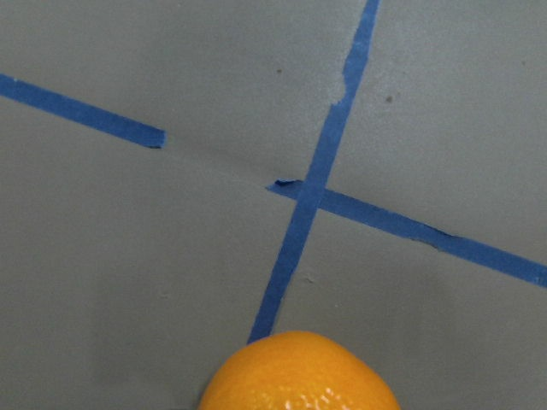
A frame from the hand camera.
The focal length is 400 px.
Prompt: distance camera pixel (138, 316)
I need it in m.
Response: 0.169

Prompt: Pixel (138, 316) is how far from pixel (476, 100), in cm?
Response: 18.7

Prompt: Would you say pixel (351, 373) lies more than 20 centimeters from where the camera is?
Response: no

